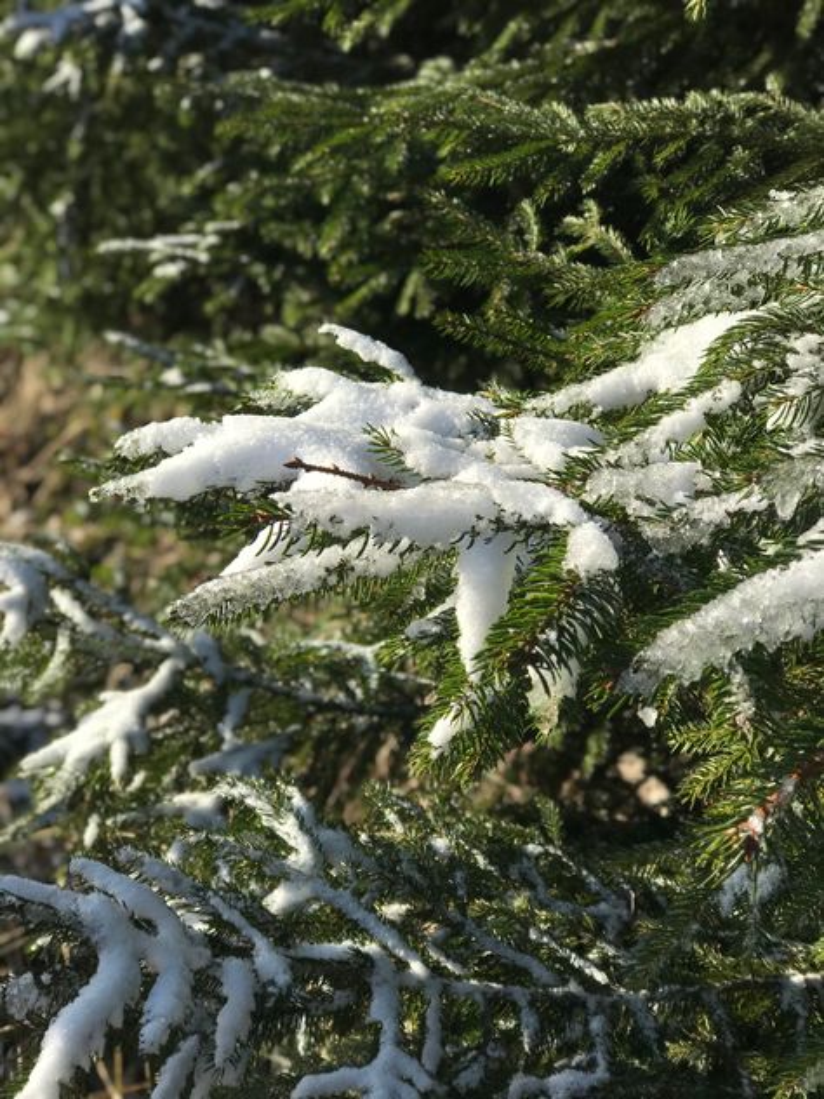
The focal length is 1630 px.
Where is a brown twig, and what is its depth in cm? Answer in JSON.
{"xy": [345, 473], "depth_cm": 82.6}
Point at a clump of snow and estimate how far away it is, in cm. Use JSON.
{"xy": [649, 367], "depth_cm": 92.8}
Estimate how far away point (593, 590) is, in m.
0.807
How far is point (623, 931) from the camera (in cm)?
107.3
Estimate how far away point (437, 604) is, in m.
0.958
